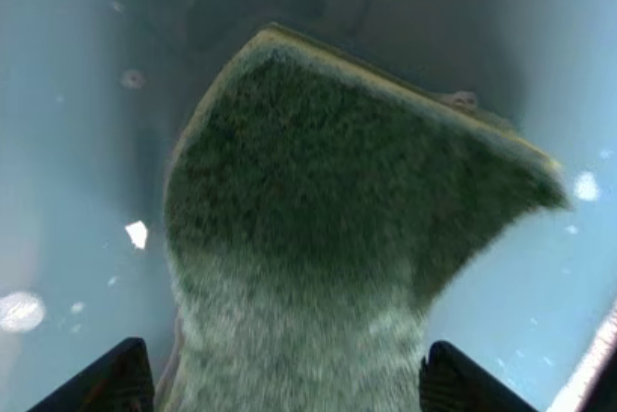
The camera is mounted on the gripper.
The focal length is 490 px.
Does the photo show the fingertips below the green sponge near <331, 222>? Yes.
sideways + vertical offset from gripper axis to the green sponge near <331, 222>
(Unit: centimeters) Right 0.9 centimeters; up 2.5 centimeters.
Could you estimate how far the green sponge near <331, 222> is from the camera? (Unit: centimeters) Around 9.6 centimeters.
